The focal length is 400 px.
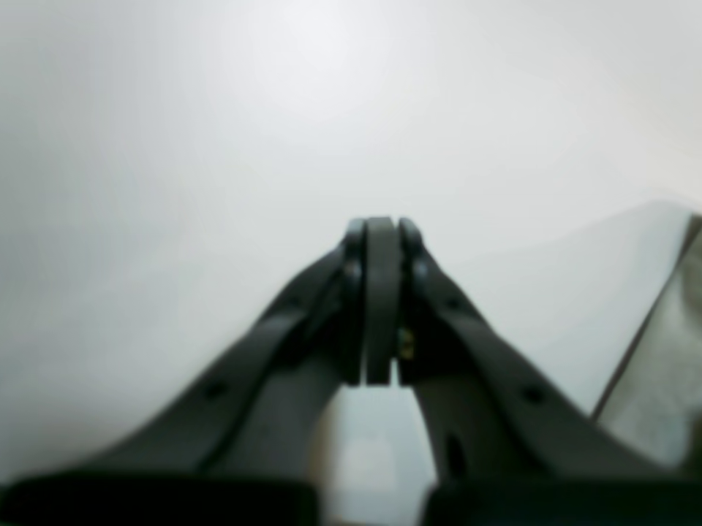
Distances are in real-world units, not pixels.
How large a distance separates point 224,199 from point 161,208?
0.02 m

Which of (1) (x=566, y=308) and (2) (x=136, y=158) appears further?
(1) (x=566, y=308)

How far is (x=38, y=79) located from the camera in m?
0.12

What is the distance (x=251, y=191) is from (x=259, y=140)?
1.7 cm

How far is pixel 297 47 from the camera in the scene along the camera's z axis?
133 millimetres

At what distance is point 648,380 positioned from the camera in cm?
17.8

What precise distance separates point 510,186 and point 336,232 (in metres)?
0.07

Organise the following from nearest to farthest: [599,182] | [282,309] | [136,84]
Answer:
[282,309]
[136,84]
[599,182]

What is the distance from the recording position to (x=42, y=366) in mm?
127

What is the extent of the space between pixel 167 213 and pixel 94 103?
0.121 feet

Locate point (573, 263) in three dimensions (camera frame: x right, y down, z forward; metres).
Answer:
(0.098, 0.000, 0.169)

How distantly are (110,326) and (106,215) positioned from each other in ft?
0.12

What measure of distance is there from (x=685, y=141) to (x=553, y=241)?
0.09 meters

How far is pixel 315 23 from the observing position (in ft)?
0.43

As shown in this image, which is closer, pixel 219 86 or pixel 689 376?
pixel 219 86

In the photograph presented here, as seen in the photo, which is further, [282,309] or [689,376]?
[689,376]

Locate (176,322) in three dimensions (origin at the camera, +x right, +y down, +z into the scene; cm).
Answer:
(-5.7, 2.0, 13.5)

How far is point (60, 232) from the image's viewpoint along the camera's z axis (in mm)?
124

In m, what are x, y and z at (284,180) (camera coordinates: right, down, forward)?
(-0.022, -0.028, 0.137)

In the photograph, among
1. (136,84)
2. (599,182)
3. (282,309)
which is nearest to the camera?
(282,309)

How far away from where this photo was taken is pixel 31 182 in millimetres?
121

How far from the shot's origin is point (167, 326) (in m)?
0.13

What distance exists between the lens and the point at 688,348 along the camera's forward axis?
6.89 inches
